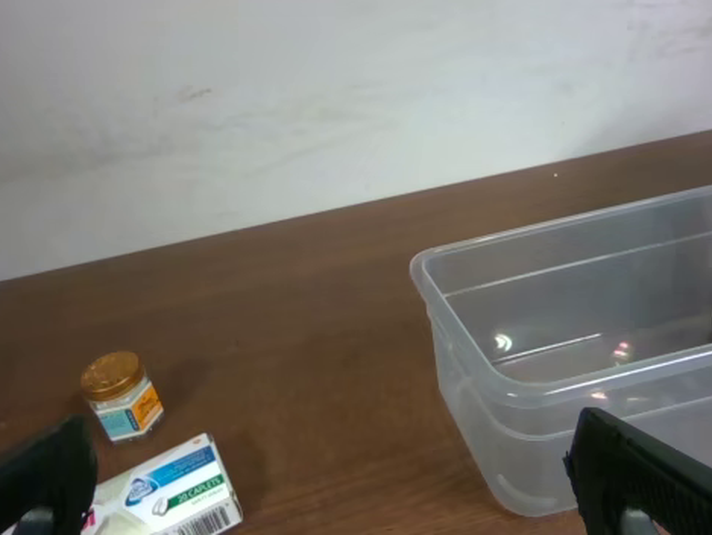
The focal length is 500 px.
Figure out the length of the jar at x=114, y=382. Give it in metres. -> It comes to about 0.058 m.
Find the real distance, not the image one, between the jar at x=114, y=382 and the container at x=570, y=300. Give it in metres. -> It's about 0.306 m.
